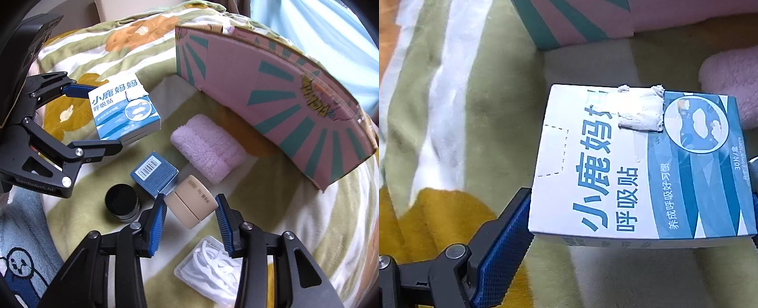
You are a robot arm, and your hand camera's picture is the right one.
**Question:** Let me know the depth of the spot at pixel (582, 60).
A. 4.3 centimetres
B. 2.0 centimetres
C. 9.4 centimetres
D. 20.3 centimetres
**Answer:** D. 20.3 centimetres

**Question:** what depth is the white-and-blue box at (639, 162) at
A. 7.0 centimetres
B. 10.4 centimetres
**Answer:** B. 10.4 centimetres

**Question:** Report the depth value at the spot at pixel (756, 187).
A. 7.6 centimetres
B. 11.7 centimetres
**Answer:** B. 11.7 centimetres

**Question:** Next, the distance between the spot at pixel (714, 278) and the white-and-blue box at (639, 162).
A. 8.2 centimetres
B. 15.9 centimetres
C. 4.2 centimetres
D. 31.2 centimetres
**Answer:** A. 8.2 centimetres

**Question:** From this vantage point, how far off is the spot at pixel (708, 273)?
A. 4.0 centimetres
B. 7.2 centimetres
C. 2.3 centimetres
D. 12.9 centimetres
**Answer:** D. 12.9 centimetres

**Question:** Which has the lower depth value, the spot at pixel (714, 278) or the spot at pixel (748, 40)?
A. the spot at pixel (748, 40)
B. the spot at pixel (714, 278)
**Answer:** B. the spot at pixel (714, 278)

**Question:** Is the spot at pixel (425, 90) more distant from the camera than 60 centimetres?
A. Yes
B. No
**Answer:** B. No

